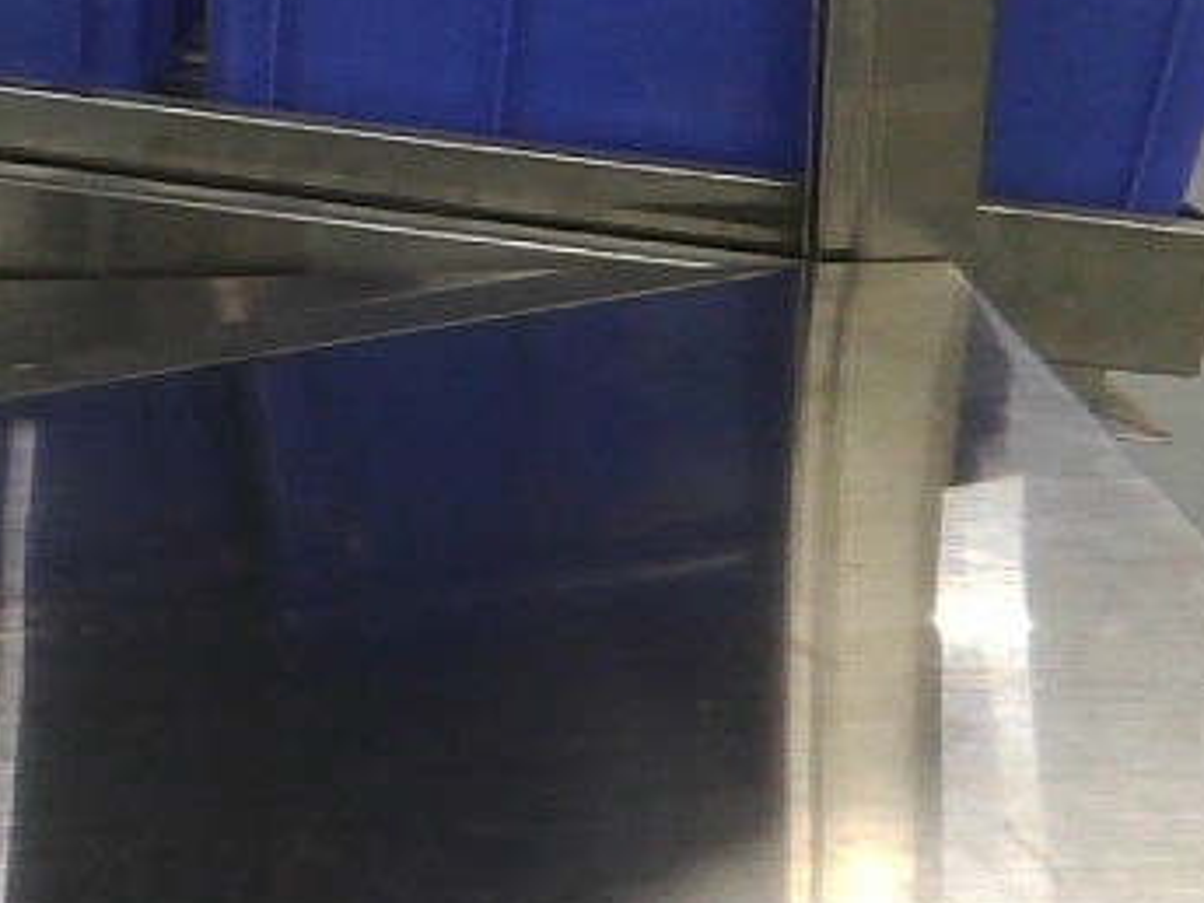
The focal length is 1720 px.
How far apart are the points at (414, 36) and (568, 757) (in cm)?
48.5
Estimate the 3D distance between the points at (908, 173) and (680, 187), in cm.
10.4
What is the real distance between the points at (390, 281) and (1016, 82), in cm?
29.6
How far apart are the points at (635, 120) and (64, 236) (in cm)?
25.4
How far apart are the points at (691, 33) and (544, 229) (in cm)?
10.7
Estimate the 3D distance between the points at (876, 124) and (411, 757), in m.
0.424
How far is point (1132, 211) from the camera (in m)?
0.783
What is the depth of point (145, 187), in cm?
73.7
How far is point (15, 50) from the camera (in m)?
0.836
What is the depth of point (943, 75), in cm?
68.3
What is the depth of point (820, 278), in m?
0.727
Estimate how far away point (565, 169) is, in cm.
74.9
